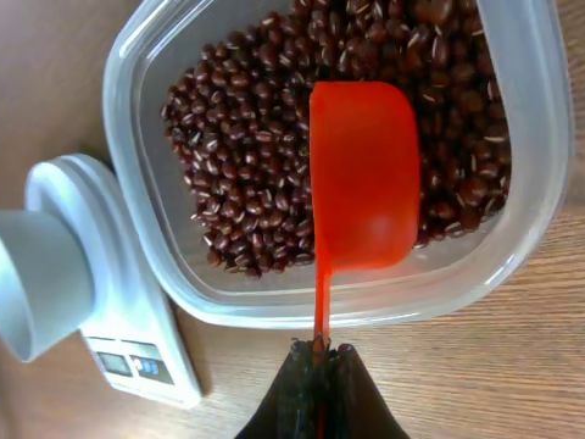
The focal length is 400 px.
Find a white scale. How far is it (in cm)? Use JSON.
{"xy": [72, 189], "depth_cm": 29.0}
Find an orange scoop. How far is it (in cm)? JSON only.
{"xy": [365, 160], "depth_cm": 10.1}
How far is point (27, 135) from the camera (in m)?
0.424
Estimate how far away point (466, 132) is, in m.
0.111
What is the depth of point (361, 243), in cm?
10.3
